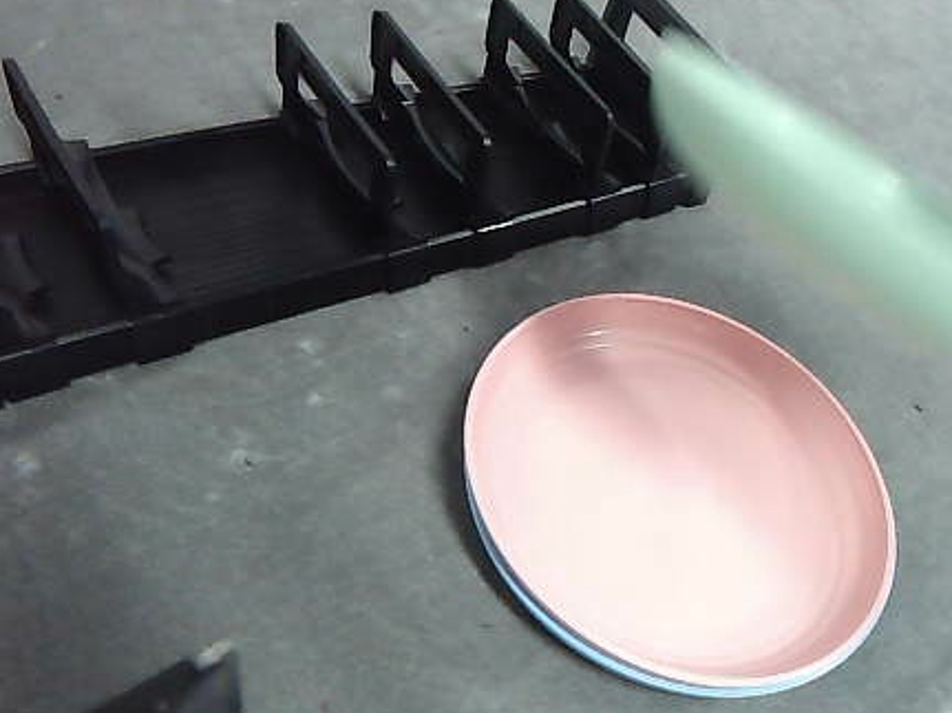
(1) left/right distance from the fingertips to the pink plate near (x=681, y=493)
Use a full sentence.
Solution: The left/right gap between the gripper fingers and the pink plate near (x=681, y=493) measures 0.029 metres right.
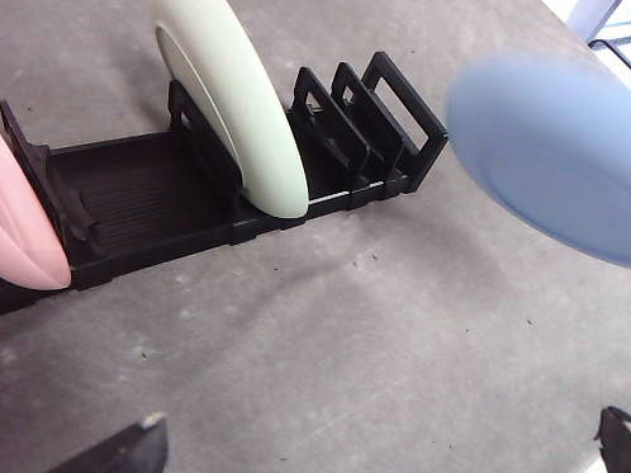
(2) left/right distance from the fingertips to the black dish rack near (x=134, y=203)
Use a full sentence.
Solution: The left/right gap between the gripper fingers and the black dish rack near (x=134, y=203) measures 0.198 metres left.
